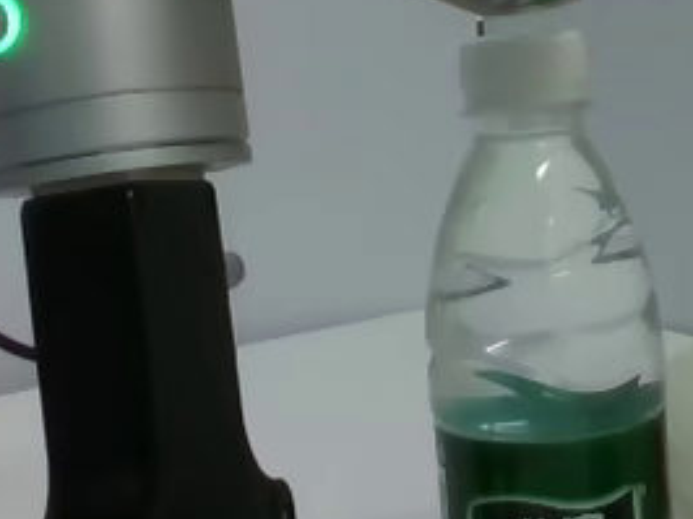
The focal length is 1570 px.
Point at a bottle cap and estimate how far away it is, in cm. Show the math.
Pixel: (511, 74)
Opposite edges: (461, 78), (586, 68)
Span in pixels = √((586 - 461)² + (78 - 68)²) = 125 px
True span ≈ 3.1 cm
Distance = focal length × true span / span in pixels = 1570 × 3.1 / 125 = 38.9 cm
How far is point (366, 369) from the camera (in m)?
0.81
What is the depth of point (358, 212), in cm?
93.2
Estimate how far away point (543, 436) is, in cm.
37.6
